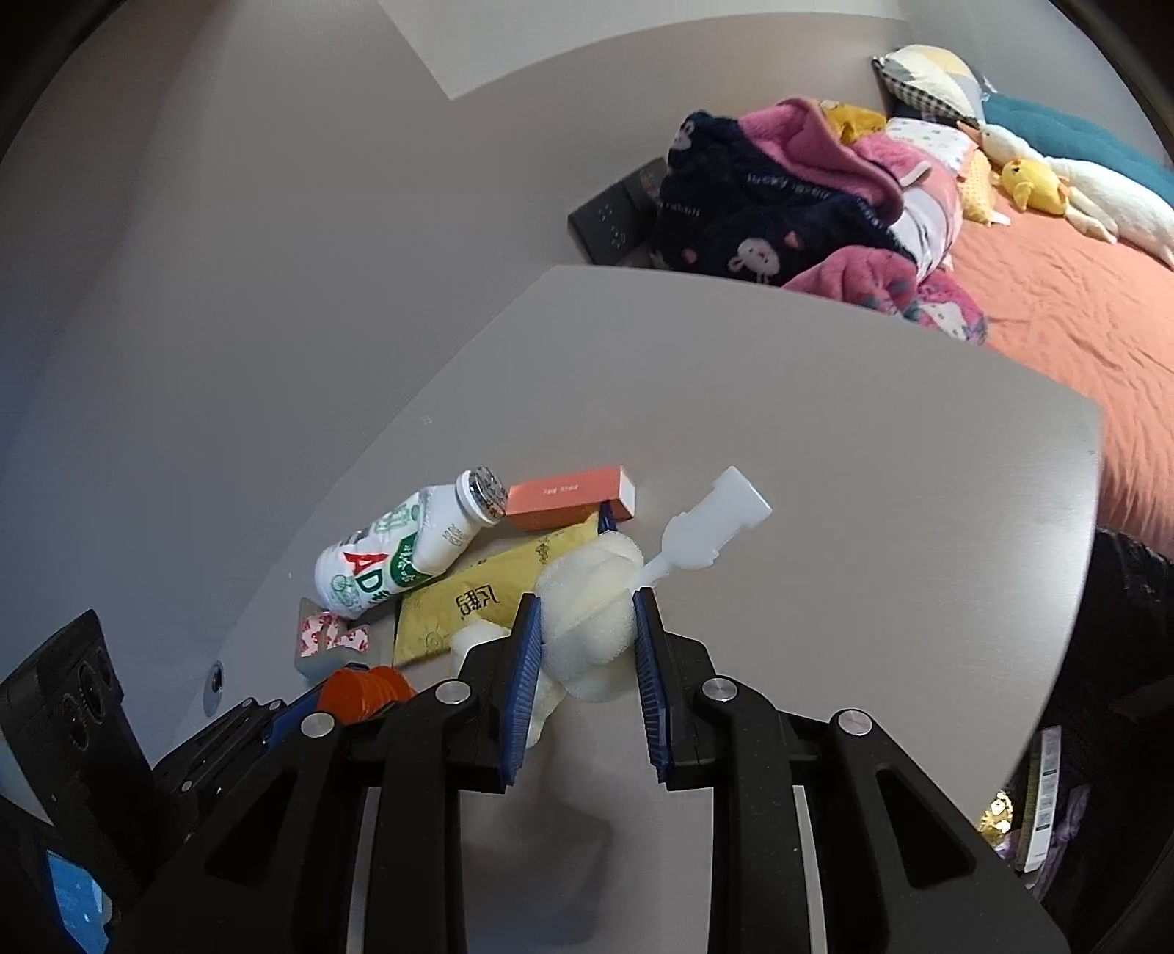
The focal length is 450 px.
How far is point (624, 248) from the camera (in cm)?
47.4
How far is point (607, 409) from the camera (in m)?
0.275
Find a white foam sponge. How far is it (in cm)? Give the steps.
Location: (585, 591)
Edge pixels: (579, 698), (591, 540)
Size in the image = √((591 - 579)² + (698 - 540)²) = 158 px
True size ≈ 4.5 cm
Depth = focal length × true size / size in the image = 450 × 4.5 / 158 = 12.8 cm
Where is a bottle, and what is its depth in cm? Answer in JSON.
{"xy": [389, 558], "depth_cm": 23.7}
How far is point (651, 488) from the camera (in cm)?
22.8
